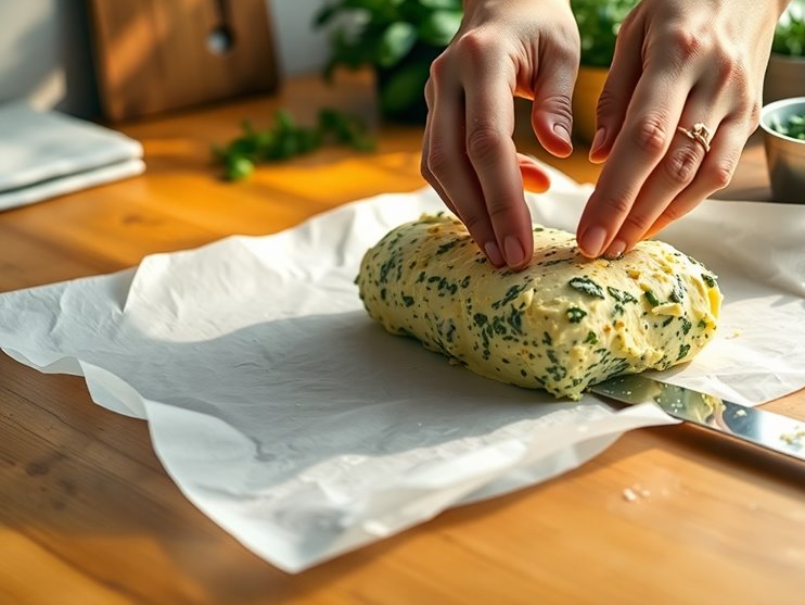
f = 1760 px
What is the distance between the camera and the herb sprig on table @ (x=289, y=141)?
A. 47.0 in
B. 66.0 in
C. 33.5 in
D. 23.9 in
A.
How far from the herb butter log @ (x=540, y=306) is the herb sprig on table @ (x=289, y=141)?
A. 15.9 in
B. 69.1 in
C. 33.1 in
A.
So how far away from us is the herb butter log in this picture?
A. 33.3 in
B. 19.1 in
A.
Has the point at (x=441, y=295) got more than 20 in of space between it and the camera?
A. Yes
B. No
A.
